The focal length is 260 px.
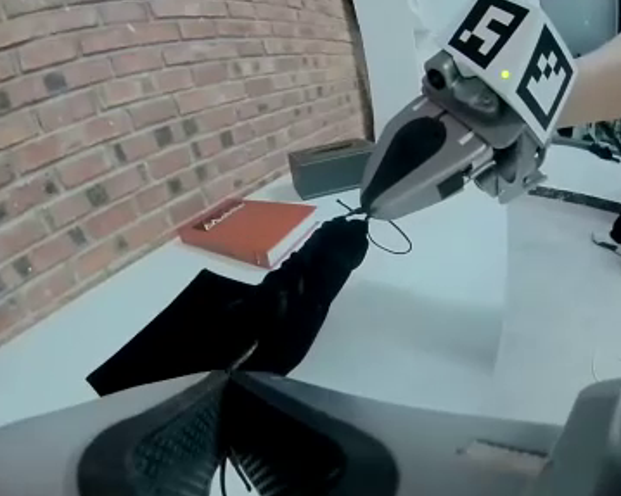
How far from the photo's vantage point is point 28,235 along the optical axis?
28.1 centimetres

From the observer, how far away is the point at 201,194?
0.605 meters

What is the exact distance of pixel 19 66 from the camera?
20.1 centimetres

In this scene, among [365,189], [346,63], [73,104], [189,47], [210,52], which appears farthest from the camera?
[346,63]

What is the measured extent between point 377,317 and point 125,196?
1.657 ft

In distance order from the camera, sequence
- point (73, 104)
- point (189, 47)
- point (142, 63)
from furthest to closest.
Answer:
point (189, 47)
point (142, 63)
point (73, 104)

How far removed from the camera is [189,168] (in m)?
0.559

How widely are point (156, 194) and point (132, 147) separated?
117 millimetres

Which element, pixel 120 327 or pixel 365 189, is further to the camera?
pixel 120 327

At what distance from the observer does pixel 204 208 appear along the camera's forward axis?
24.48 inches

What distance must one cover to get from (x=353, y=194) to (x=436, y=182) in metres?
0.438

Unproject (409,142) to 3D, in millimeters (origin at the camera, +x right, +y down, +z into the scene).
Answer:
(92, -93, 235)

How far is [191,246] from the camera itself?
20.04 inches

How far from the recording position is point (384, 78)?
1.162m

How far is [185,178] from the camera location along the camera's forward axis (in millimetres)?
557

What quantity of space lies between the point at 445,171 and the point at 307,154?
482mm

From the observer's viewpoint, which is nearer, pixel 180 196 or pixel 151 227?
pixel 151 227

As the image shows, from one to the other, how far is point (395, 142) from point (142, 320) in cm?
39.5

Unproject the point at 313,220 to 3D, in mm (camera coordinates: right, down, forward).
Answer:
(7, -52, 505)

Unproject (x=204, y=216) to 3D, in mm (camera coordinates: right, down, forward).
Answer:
(-229, -71, 541)

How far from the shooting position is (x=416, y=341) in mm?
282

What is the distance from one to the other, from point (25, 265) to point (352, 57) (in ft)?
4.955

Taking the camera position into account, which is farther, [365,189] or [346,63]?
[346,63]
